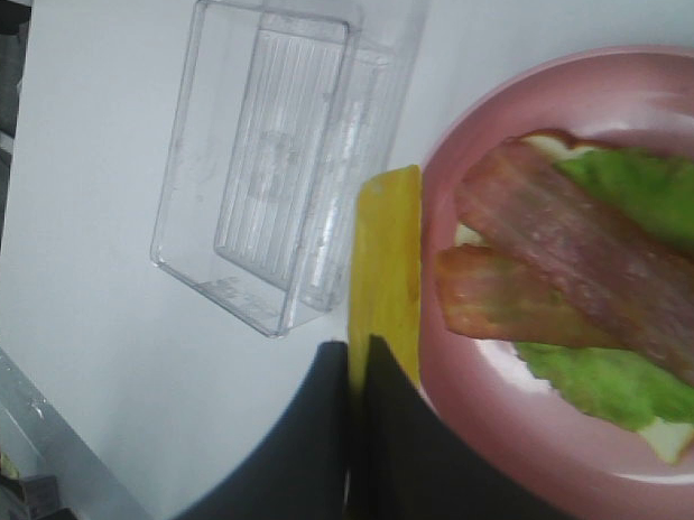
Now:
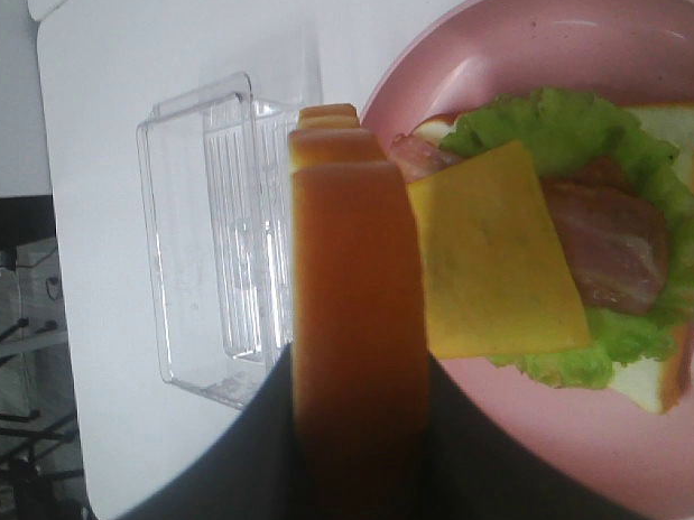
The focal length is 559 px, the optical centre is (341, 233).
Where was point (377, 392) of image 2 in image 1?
moved
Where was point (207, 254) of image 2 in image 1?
[225, 151]
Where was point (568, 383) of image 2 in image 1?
[598, 414]
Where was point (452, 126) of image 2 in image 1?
[572, 151]
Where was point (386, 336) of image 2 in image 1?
moved
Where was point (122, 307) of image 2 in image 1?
[97, 162]
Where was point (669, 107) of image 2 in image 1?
out of view
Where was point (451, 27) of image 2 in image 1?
[615, 57]
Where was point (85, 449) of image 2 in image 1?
[8, 283]
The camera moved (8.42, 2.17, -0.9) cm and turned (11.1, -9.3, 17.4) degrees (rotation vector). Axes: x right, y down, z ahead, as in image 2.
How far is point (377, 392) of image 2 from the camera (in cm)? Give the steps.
In image 1: it moved, so can't triangulate
Depth ≈ 7.7 cm
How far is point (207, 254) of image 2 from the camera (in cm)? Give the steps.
In image 1: (225, 151)
Lens distortion: small
With the camera's turn undone = (225, 151) rotated by (-11.1, 9.3, -17.4) degrees = (314, 283)
Disparity in x = 314 − 207 = 107 px
Pixels from centre = 314 − 341 = -27 px
Depth = (focal length × move right − pixels from centre × move ahead) / disparity = (559 × 8.42 − (-27) × (-0.9)) / 107 = (4706.78 − 24.3) / 107 = 4682.48 / 107 = 43.8 cm
